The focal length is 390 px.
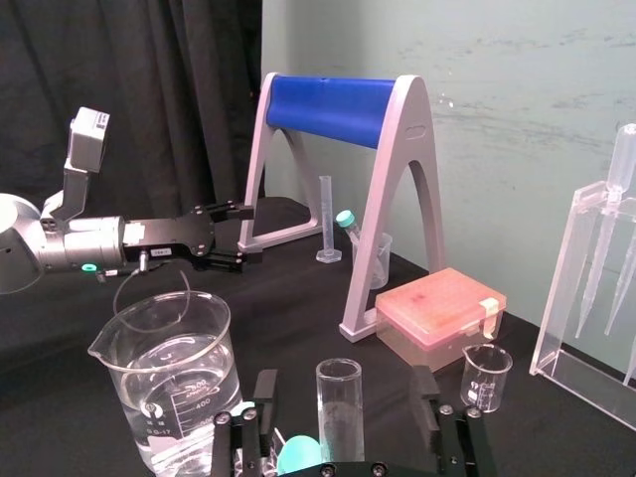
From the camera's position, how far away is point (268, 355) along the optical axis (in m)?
0.427

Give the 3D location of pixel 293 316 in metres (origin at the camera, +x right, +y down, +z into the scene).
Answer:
(-0.035, 0.090, 0.490)

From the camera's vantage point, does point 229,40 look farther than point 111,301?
Yes

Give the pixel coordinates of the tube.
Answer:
[340,407]

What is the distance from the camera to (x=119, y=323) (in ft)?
0.962

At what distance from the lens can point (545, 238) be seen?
0.685 meters

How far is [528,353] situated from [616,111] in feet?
1.270

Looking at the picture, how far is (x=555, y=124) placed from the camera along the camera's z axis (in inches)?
24.41

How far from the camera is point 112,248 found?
40.8cm

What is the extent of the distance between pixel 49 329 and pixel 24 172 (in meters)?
0.814

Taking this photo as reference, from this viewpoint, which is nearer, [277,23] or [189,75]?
[189,75]

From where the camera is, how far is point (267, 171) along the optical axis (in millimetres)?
1519

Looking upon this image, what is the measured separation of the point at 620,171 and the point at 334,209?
3.183 feet

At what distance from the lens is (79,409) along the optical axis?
36.8 cm

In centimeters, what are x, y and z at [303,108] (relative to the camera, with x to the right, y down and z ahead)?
(-2.4, -17.8, 51.1)

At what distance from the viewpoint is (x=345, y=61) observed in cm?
101.4

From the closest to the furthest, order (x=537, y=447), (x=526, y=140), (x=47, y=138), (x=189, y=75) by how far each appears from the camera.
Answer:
1. (x=537, y=447)
2. (x=526, y=140)
3. (x=189, y=75)
4. (x=47, y=138)

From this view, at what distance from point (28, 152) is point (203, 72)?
57.6 centimetres
